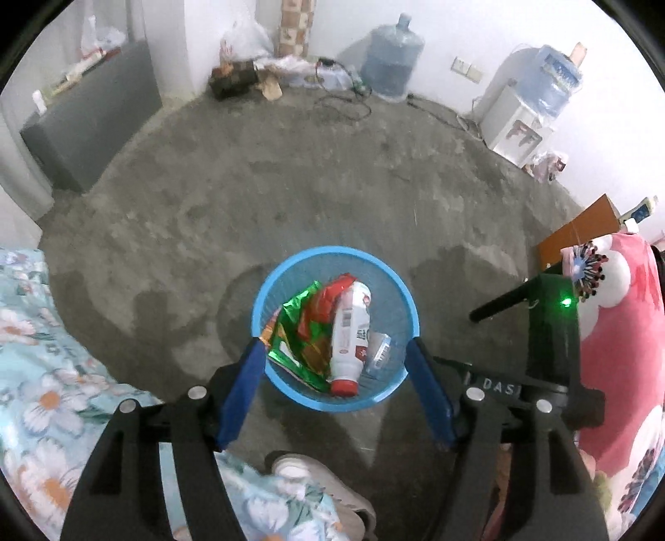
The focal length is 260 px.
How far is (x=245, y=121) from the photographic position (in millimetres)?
765

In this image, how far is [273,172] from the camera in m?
0.689

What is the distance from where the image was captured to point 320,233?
2.100 ft

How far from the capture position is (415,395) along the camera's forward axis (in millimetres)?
545

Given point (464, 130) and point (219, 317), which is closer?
point (219, 317)

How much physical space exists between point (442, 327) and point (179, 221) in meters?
0.742

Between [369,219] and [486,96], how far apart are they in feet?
3.867

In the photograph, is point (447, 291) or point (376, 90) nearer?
point (447, 291)

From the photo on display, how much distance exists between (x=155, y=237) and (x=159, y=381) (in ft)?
1.204

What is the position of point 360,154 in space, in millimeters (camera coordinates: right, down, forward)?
(93, -422, 779)

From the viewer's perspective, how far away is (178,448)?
5.3cm

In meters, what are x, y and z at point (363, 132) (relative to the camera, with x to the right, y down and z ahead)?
(0.115, -0.547, 0.829)

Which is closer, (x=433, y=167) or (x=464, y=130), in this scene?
(x=433, y=167)

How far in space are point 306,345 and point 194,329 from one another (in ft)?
0.869

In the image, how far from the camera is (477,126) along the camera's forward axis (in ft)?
3.569

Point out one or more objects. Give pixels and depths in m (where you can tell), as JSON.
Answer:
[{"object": "red cap", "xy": [345, 388], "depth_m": 0.367}, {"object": "blue mesh wastebasket", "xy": [399, 287]}, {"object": "brown stand", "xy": [582, 233]}, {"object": "dispenser", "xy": [520, 121], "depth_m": 0.825}, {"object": "grey cabinet", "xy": [92, 121]}, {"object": "floral blue sheet", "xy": [38, 366]}]

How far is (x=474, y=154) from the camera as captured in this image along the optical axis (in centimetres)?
94.4

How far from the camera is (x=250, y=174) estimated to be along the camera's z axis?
675mm
